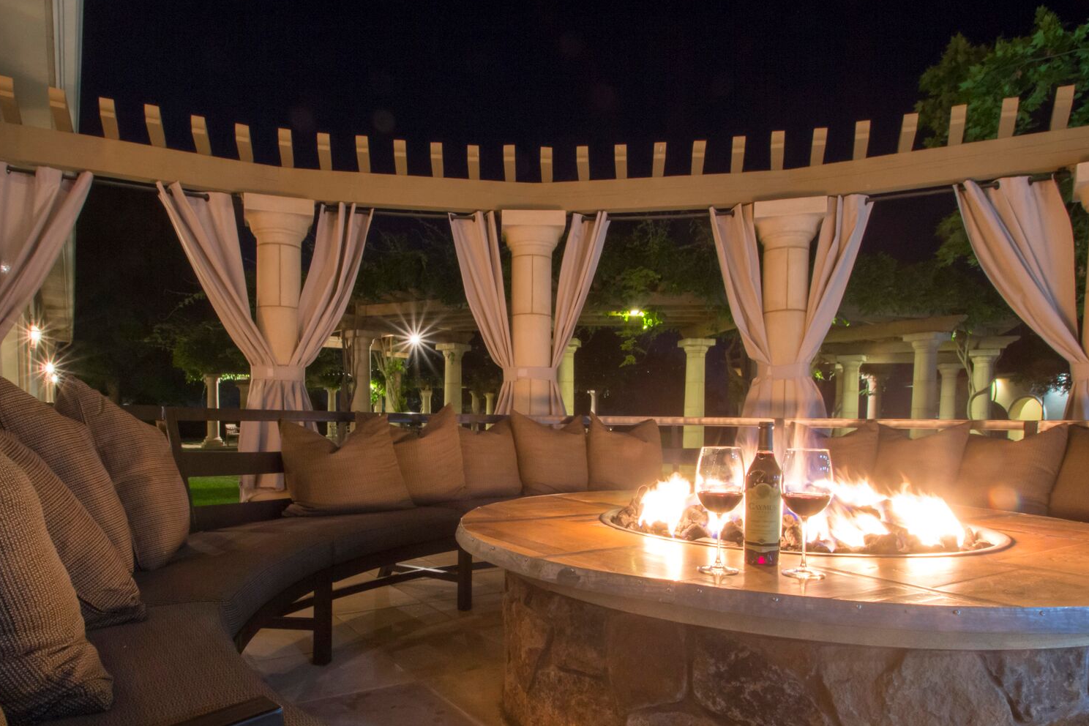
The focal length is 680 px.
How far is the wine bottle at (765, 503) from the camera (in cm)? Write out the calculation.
Opposite edges: (764, 422), (762, 565)
Real size ≈ 31.6 cm
Size in pixels = sqrt((764 - 762)^2 + (565 - 422)^2) = 143 px
Distance = focal length * real size / size in pixels = 680 * 31.6 / 143 = 150.3 cm
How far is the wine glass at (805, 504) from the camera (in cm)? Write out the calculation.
Opposite edges: (810, 447), (803, 578)
Real size ≈ 29.1 cm
Size in pixels = sqrt((810 - 803)^2 + (578 - 447)^2) = 131 px
Distance = focal length * real size / size in pixels = 680 * 29.1 / 131 = 151.1 cm
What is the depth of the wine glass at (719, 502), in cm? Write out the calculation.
Opposite edges: (719, 447), (719, 575)
Real size ≈ 28.4 cm
Size in pixels = 575 - 447 = 128 px
Distance = focal length * real size / size in pixels = 680 * 28.4 / 128 = 150.9 cm
